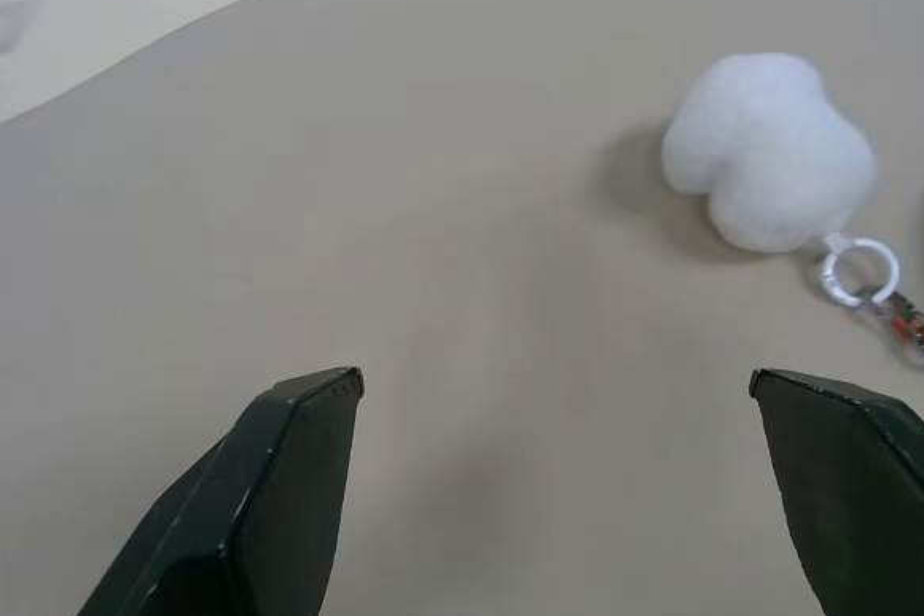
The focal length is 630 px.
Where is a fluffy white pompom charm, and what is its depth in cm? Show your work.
Pixel: (757, 140)
Edge pixels: (697, 81), (898, 281)
Apparent span = sqrt((898 - 697)^2 + (281 - 81)^2) = 284 px
True span: about 9.0 cm
Depth = focal length * true span / apparent span = 630 * 9.0 / 284 = 20.0 cm
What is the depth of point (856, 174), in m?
0.186
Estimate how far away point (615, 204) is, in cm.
22.6
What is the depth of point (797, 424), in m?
0.090
